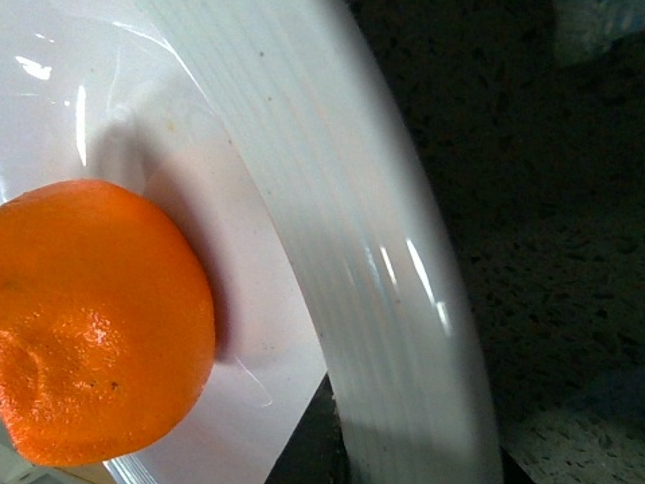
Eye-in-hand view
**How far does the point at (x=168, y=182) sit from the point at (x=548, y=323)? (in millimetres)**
About 100 millimetres.

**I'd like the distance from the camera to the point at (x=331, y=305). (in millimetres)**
About 70 millimetres.

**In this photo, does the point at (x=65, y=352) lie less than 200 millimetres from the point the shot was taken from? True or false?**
True.

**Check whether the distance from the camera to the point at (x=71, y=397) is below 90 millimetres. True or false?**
False.

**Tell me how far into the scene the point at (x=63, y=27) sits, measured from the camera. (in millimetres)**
About 137 millimetres.

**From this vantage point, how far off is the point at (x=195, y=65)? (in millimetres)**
About 69 millimetres.

